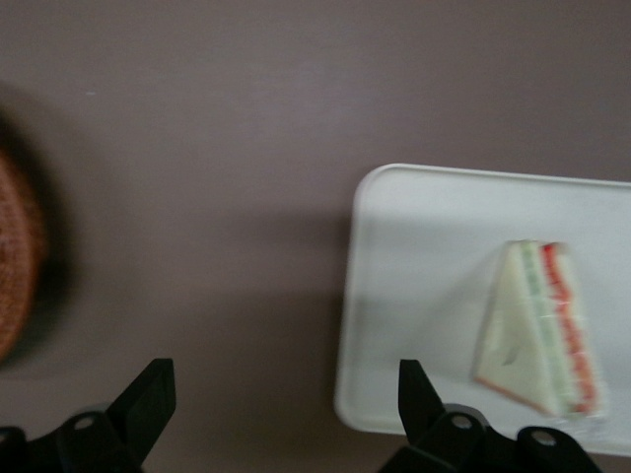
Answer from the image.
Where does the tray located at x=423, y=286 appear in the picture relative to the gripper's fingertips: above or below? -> Above.
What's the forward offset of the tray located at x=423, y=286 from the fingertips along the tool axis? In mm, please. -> 193 mm.
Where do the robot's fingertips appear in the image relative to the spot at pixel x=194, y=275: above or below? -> Below.
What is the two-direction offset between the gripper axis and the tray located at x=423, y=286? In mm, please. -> 112 mm right / 22 mm down.
